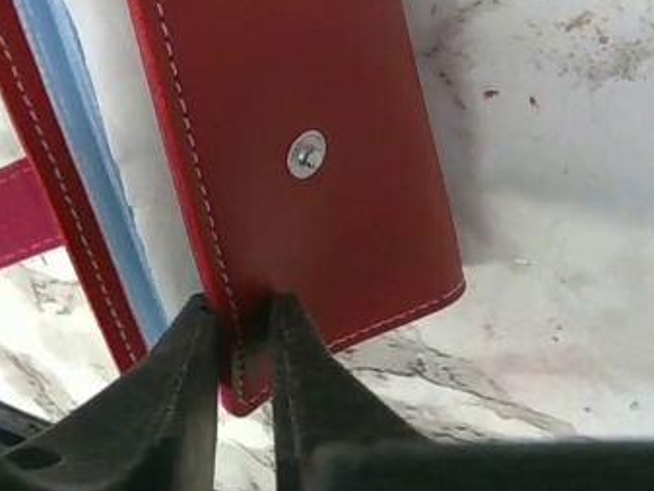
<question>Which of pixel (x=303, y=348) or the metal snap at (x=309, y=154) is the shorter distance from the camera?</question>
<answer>pixel (x=303, y=348)</answer>
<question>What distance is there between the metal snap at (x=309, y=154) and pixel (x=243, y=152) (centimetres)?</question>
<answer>about 1.3 cm</answer>
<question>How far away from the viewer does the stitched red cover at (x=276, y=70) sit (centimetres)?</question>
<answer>about 13.0 cm</answer>
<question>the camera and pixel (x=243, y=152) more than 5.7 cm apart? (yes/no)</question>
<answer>yes</answer>
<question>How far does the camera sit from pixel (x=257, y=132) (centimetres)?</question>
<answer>about 13.2 cm</answer>
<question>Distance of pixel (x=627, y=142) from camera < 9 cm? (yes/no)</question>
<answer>no</answer>
